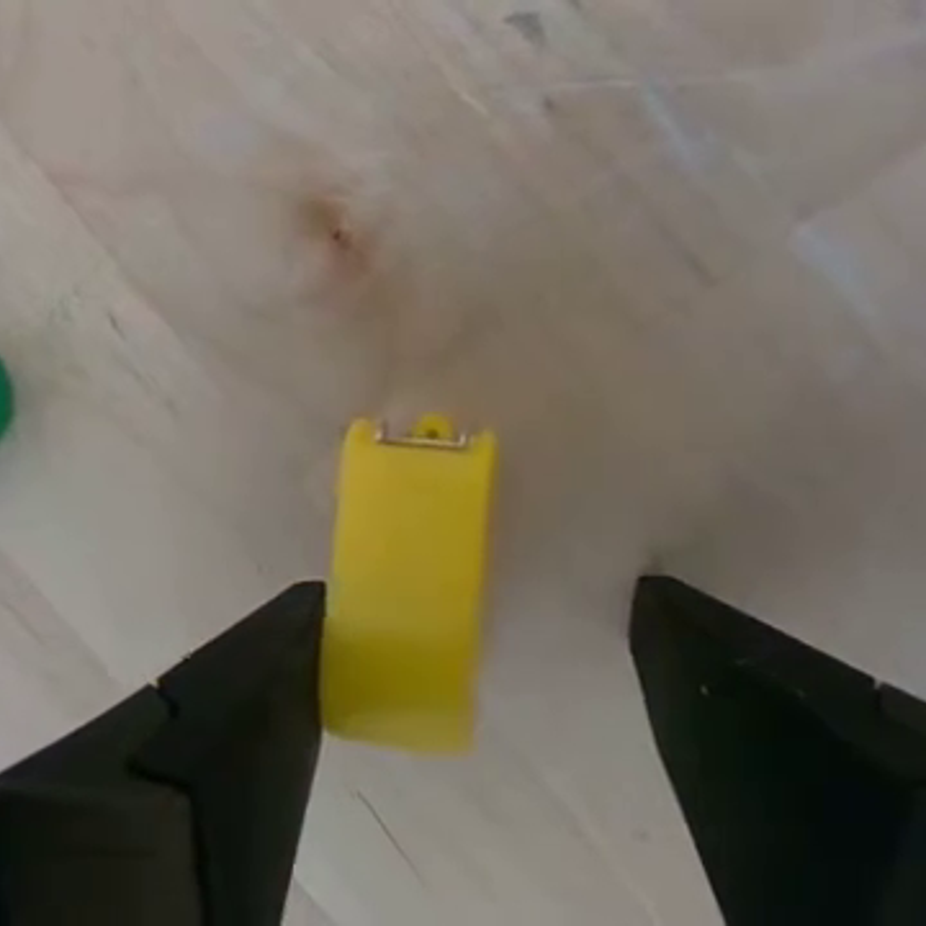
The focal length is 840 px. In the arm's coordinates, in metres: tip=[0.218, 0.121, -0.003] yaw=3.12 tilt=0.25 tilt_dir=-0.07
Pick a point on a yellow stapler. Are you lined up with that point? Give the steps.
Yellow stapler: at (410, 582)
Going straight down, the gripper lands at: (479, 610)
Error right in the picture ≈ -0.005 m
Error up in the picture ≈ 0.012 m
Picture right, in the arm's axes = (cos(yaw), sin(yaw)) = (cos(3.12), sin(3.12)) = (-1.000, 0.022)
Picture up, in the arm's axes = (-sin(yaw), cos(yaw)) = (-0.022, -1.000)
Move = error right × picture right + error up × picture up = -0.005 × (-1.000, 0.022) + 0.012 × (-0.022, -1.000) = (0.005, -0.012) m
Goal = tip + move = (0.218, 0.121) + (0.005, -0.012) = (0.223, 0.109) m
Length of the move = √(0.005² + (-0.012)²) = 0.013 m
Lined up (within 0.02 m)? 0.013 < 0.02, so yes
